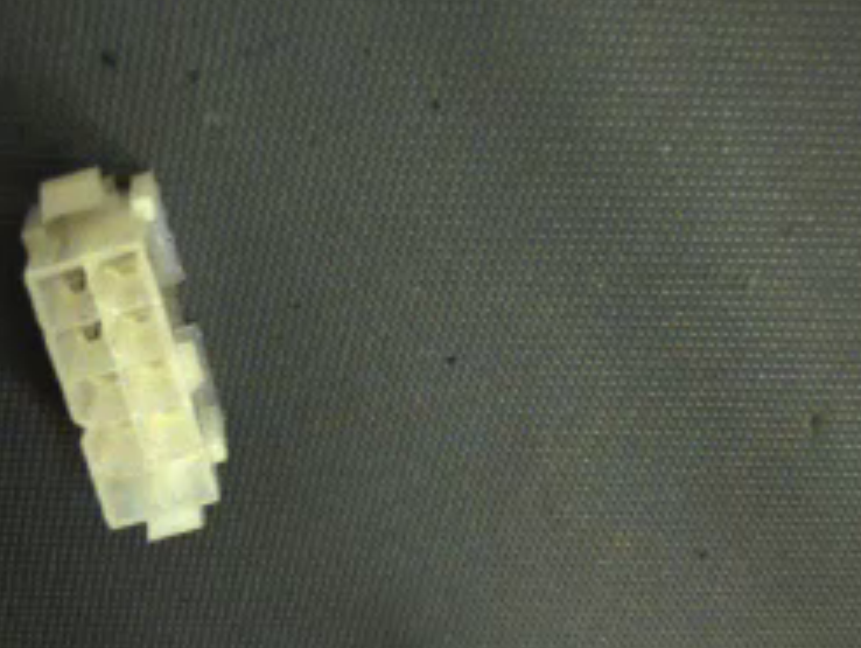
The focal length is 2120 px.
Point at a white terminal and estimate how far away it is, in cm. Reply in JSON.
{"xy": [96, 236], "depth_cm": 14.8}
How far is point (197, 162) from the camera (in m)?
0.16
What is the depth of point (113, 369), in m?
0.15
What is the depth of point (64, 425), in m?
0.17
